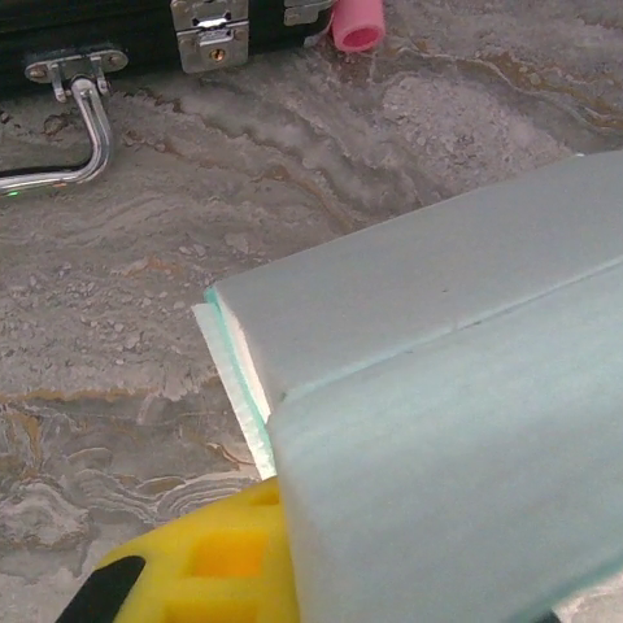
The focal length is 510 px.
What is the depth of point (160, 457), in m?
0.193
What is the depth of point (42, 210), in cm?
20.2
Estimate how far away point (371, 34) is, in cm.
21.7
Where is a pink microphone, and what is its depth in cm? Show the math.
Position in the image: (357, 18)
Edges: (331, 26), (384, 26)
Size in pixels = 384 - 331 = 53 px
Actual size ≈ 2.2 cm
Depth = focal length × actual size / size in pixels = 510 × 2.2 / 53 = 21.2 cm
